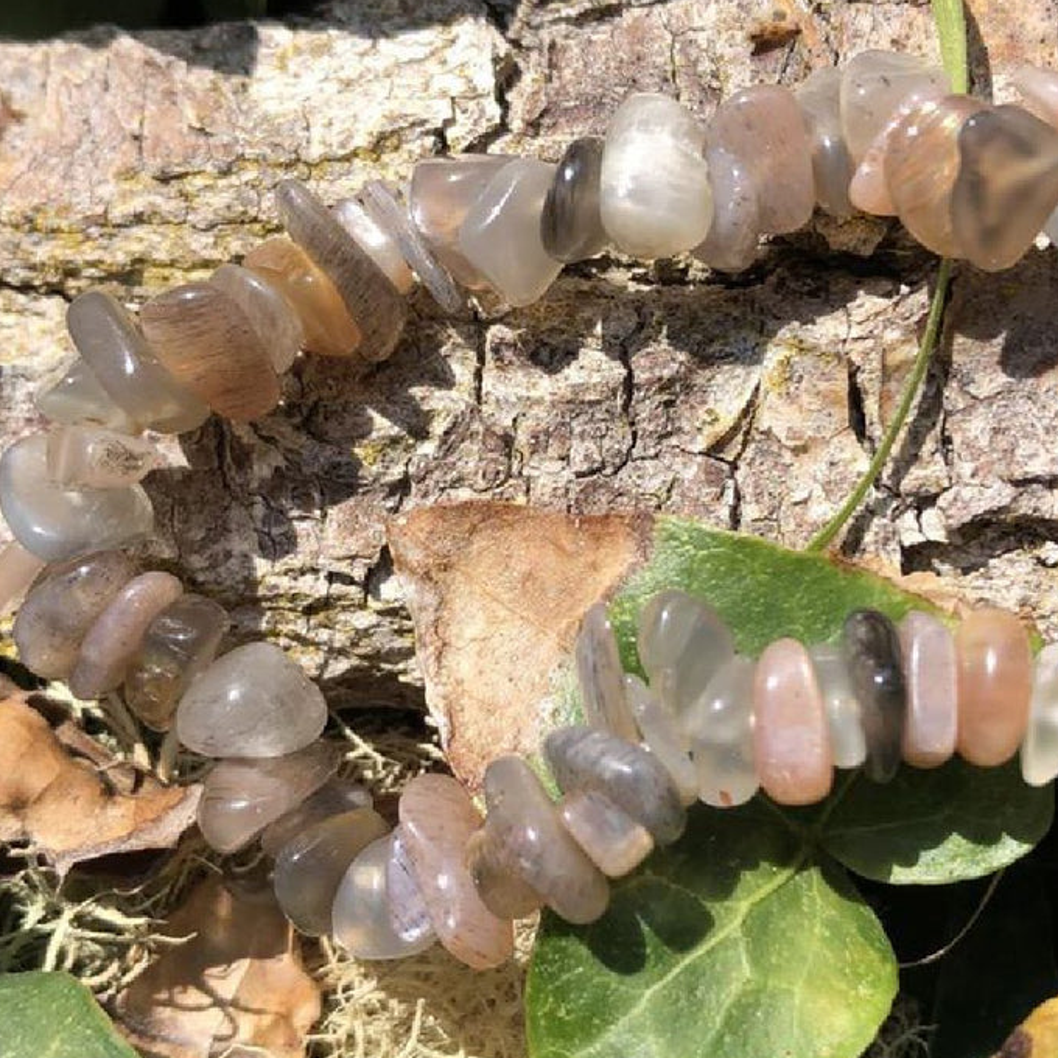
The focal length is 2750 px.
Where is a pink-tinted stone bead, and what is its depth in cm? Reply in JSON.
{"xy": [791, 727], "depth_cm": 12.5}
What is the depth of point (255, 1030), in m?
0.142
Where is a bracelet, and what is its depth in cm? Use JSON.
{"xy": [690, 657], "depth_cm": 12.8}
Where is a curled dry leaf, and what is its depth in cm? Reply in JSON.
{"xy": [22, 772], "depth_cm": 14.1}
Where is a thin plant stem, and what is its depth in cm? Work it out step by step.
Position in the image: (896, 414)
Edge pixels: (823, 551), (952, 262)
Apparent size = sqrt((952 - 823)^2 + (551 - 262)^2) = 316 px
True size: about 1.5 cm
Distance = focal length * true size / apparent size = 2750 * 1.5 / 316 = 13.1 cm
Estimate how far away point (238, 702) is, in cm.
13.5
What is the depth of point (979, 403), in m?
0.135
